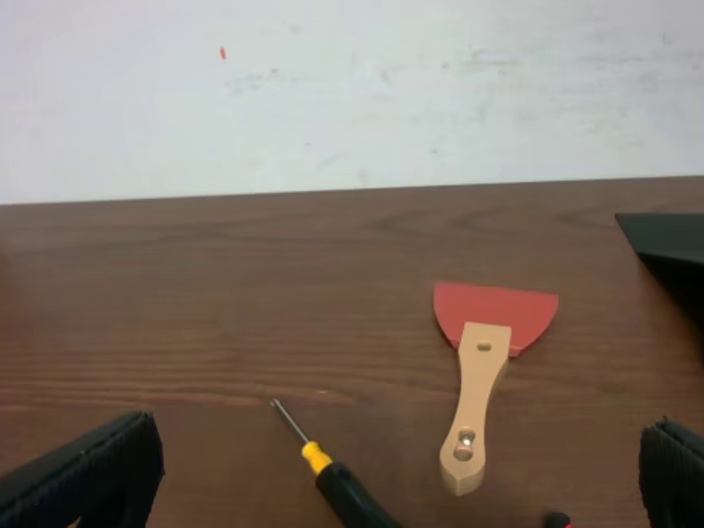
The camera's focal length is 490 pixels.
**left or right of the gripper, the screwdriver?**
left

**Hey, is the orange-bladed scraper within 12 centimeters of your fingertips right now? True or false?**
false

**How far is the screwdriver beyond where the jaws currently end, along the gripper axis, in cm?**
10.2

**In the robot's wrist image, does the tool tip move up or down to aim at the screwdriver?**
down

